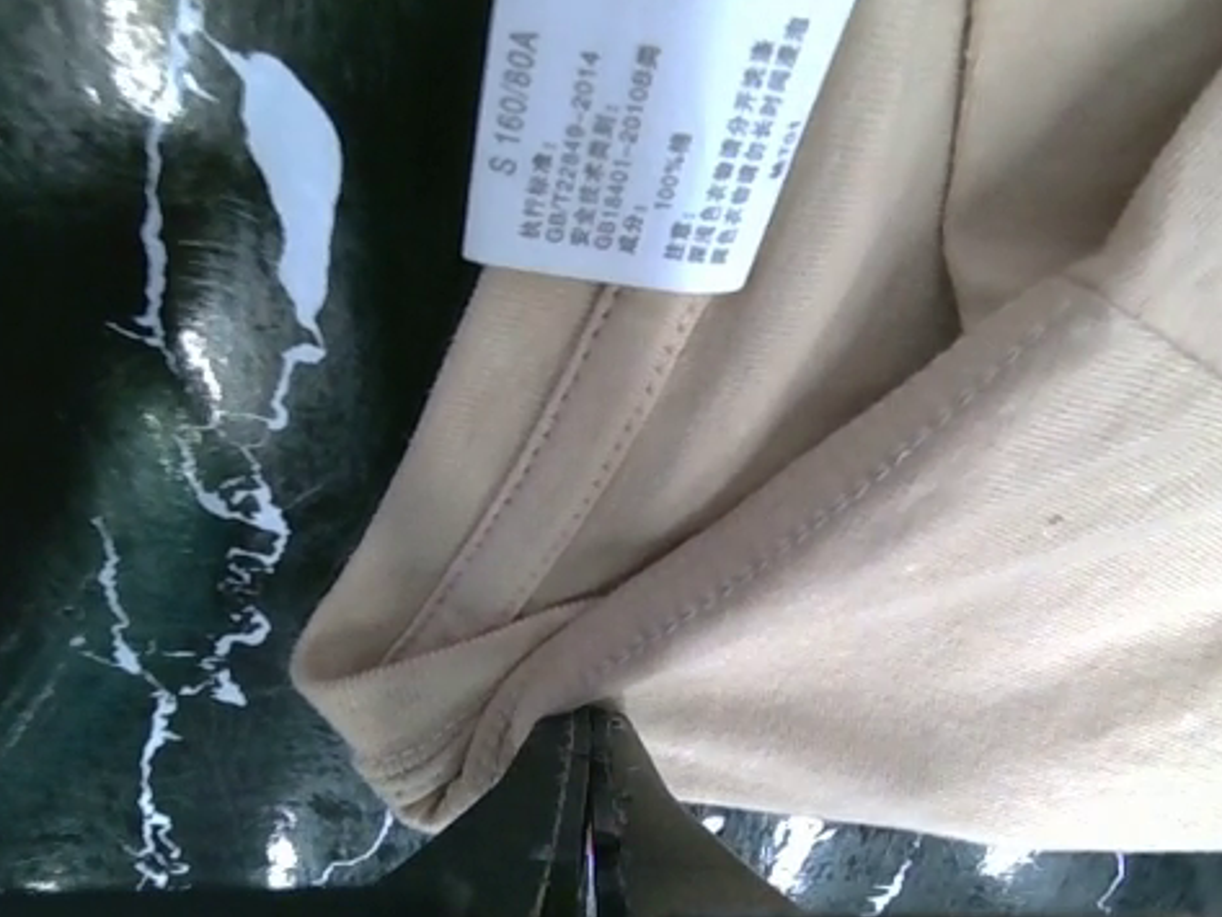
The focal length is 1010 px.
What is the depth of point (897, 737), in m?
0.154
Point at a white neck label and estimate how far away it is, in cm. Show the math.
Pixel: (654, 120)
Edge pixels: (481, 101), (799, 139)
Size in the image = sqrt((799 - 481)^2 + (139 - 101)^2) = 320 px
Actual size: about 3.1 cm
Distance = focal length * actual size / size in the image = 1010 * 3.1 / 320 = 9.8 cm
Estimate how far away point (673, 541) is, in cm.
13.3
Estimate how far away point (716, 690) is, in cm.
14.5
